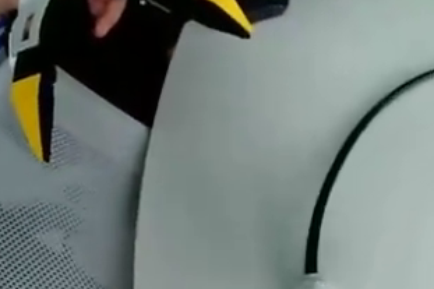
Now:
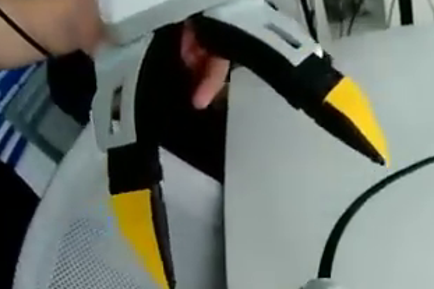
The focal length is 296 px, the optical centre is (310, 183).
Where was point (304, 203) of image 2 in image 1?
[235, 137]
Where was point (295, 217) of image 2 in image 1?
[221, 153]
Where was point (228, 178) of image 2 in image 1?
[156, 120]
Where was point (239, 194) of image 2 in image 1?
[163, 135]
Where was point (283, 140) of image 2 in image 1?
[222, 76]
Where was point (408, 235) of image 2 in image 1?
[368, 169]
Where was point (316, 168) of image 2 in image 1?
[254, 99]
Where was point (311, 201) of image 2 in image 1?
[243, 135]
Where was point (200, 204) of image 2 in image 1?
[121, 149]
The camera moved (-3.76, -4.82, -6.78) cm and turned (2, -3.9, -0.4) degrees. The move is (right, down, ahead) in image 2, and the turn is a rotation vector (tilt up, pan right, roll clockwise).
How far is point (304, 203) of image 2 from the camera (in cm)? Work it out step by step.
Match in image 1: (235, 137)
Lens distortion: small
With the camera's turn undone = (235, 137) rotated by (-2, 3.9, 0.4) degrees = (257, 148)
Disparity in y = 148 - 203 = -55 px
Pixels from centre = 148 - 183 = -35 px
Depth = (focal length * move down - pixels from centre * move ahead) / disparity = (296 * (-4.82) - (-35) * (-6.78)) / (-55) = (-1426.72 - 237.3) / (-55) = -1664.02 / (-55) = 30.3 cm
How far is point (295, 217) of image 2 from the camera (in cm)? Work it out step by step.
Match in image 1: (221, 153)
Lens distortion: small
With the camera's turn undone = (221, 153) rotated by (-2, 3.9, 0.4) degrees = (243, 163)
Disparity in y = 163 - 217 = -54 px
Pixels from centre = 163 - 183 = -20 px
Depth = (focal length * move down - pixels from centre * move ahead) / disparity = (296 * (-4.82) - (-20) * (-6.78)) / (-54) = (-1426.72 - 135.6) / (-54) = -1562.32 / (-54) = 28.9 cm
